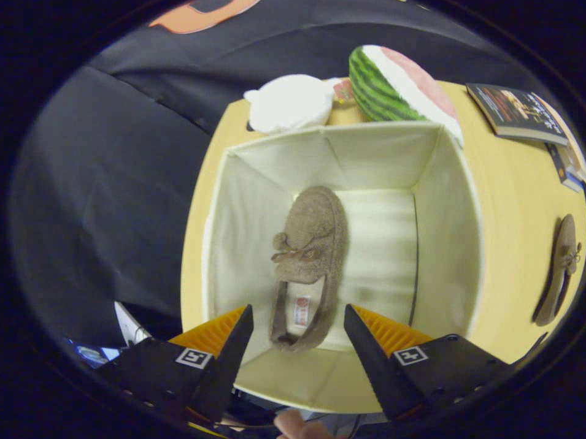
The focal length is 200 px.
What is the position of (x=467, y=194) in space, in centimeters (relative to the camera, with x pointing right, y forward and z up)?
(11.7, 9.3, 2.1)

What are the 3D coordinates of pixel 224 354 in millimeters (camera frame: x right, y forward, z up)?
(-38, 75, -81)

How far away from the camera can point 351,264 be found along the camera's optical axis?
0.26 m

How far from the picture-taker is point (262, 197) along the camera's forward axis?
0.790 feet

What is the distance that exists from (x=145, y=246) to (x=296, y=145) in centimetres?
82.2

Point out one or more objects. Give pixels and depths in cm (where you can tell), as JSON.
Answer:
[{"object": "cream fabric storage box", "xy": [445, 225], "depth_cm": 13.7}, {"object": "yellow table", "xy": [513, 207]}, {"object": "watermelon-slice cushion", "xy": [396, 84]}, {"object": "white plush toy", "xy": [291, 102], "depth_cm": 26.9}]

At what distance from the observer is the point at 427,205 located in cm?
18.7

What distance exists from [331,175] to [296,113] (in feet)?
0.46

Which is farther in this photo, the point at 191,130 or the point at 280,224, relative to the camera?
the point at 191,130

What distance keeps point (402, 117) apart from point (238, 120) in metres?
0.44

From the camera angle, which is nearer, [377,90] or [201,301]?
[377,90]

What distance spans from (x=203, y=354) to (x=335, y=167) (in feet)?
0.75

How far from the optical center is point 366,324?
0.10m

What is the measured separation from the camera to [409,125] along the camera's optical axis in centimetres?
11.8

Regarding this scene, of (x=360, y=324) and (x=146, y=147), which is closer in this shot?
(x=360, y=324)

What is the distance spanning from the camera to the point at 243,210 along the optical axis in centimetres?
20.9

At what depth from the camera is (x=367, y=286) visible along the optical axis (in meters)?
0.24

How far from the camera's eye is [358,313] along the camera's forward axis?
11.9 centimetres
